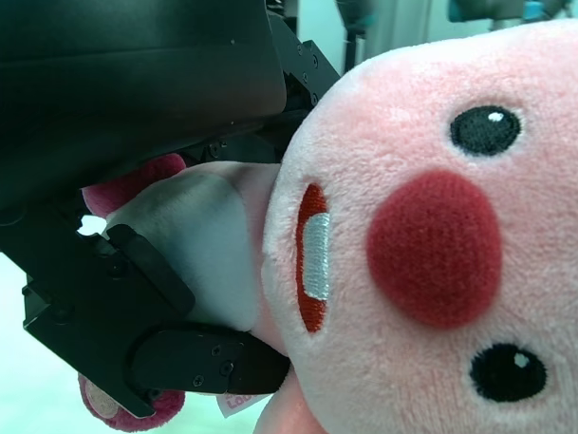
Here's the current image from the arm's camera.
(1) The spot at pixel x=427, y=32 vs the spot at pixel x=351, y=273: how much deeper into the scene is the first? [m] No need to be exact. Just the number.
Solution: 1.70
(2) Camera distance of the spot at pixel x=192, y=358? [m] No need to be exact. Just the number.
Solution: 0.09
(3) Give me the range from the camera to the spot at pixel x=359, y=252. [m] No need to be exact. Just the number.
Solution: 0.07
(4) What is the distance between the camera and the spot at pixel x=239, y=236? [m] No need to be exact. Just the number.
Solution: 0.09
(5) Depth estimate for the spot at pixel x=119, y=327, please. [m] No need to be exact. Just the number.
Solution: 0.08
